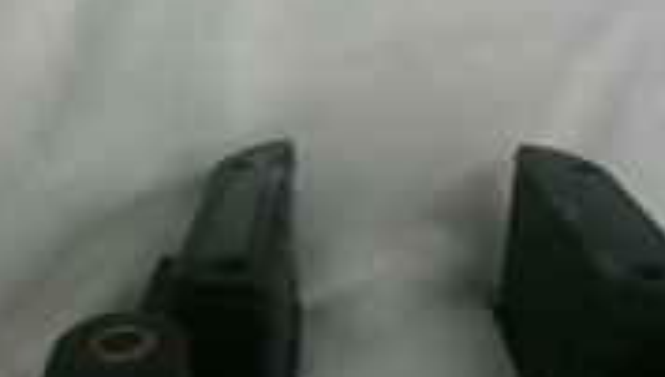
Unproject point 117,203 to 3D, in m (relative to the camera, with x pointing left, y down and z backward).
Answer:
(0.030, 0.002, -0.113)

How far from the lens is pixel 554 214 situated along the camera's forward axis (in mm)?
89

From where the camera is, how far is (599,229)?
0.276 feet

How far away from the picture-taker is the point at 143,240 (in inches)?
4.34

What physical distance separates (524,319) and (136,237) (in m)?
0.05

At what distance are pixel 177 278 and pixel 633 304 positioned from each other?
0.140 feet

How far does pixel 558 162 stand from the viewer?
0.328 ft

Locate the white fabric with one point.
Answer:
(397,304)

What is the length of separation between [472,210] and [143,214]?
4.9 cm

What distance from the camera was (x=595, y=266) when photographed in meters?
0.08

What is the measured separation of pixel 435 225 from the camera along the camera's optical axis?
123 millimetres

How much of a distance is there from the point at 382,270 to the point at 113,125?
4.4cm

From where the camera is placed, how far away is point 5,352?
102 millimetres

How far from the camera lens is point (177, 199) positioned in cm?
11.4

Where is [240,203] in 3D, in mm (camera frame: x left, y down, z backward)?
(10, 2, -91)
